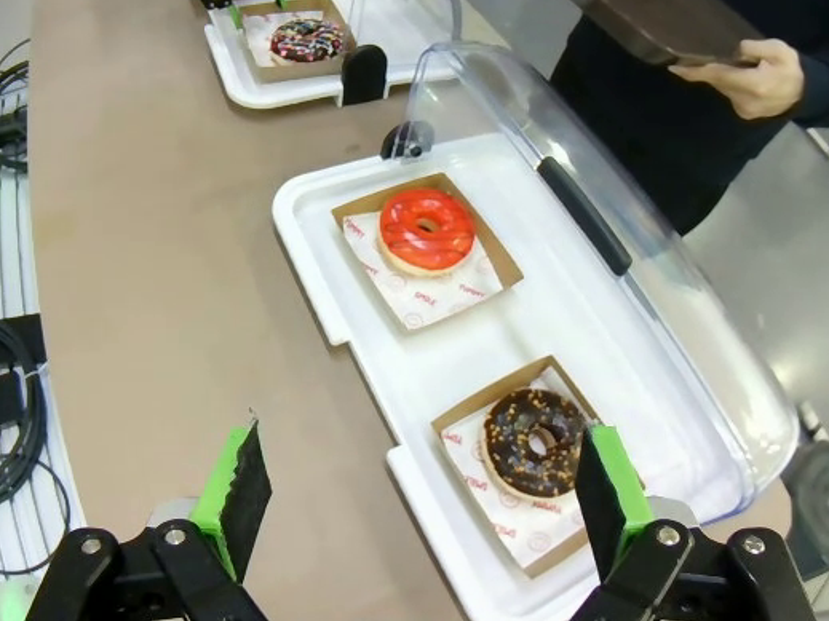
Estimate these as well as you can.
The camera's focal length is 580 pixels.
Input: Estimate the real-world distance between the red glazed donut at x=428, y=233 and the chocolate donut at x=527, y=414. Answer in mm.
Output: 187 mm.
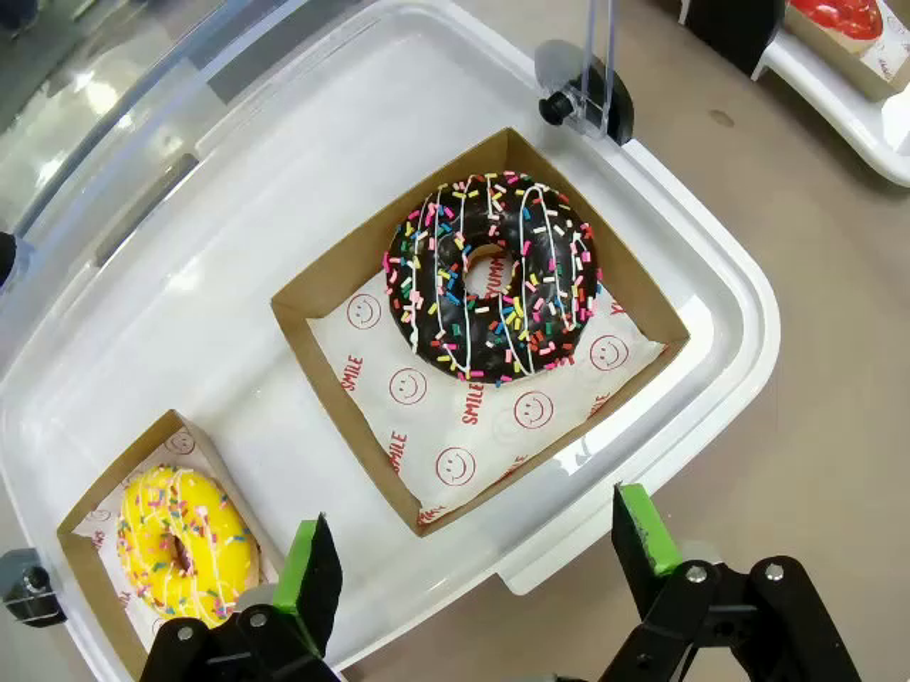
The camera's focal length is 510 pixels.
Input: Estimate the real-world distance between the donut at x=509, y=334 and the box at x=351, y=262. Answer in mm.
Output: 86 mm.
